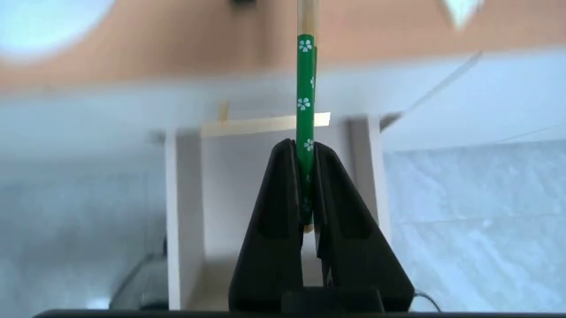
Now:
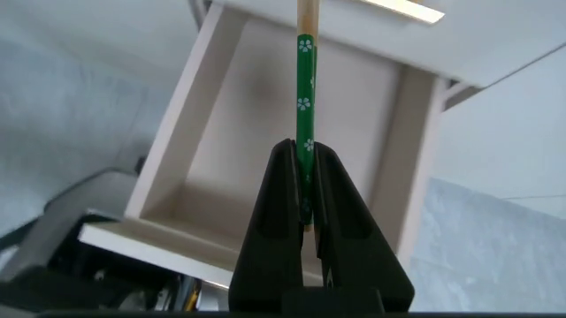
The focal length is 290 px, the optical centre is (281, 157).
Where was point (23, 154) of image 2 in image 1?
[72, 263]
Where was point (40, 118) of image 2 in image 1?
[72, 229]
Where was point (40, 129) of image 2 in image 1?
[76, 238]
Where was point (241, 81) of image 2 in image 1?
[216, 158]
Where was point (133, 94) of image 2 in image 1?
[136, 178]
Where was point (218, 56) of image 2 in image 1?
[188, 153]
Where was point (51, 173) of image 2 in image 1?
[101, 270]
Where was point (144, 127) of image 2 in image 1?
[157, 202]
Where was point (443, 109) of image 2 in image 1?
[380, 131]
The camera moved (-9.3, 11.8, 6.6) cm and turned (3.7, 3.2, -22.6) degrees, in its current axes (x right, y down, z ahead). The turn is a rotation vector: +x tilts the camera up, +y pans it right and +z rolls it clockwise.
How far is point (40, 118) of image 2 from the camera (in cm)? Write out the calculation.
Same point in image 1: (72, 229)
Lens distortion: small
Corrected for the turn = (72, 229) rotated by (-3.7, -3.2, 22.6) degrees = (28, 158)
Shift in y = 158 - 118 = 40 px
Pixels from centre = 158 - 157 = 1 px
Depth = (focal length * move down - pixels from centre * move ahead) / shift = (290 * 11.8 - 1 * 6.6) / 40 = (3422 - 6.6) / 40 = 3415.4 / 40 = 85.4 cm
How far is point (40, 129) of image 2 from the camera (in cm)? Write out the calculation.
Same point in image 1: (76, 238)
Lens distortion: small
Corrected for the turn = (76, 238) rotated by (-3.7, -3.2, 22.6) degrees = (28, 168)
Shift in y = 168 - 129 = 39 px
Pixels from centre = 168 - 157 = 11 px
Depth = (focal length * move down - pixels from centre * move ahead) / shift = (290 * 11.8 - 11 * 6.6) / 39 = (3422 - 72.6) / 39 = 3349.4 / 39 = 85.9 cm
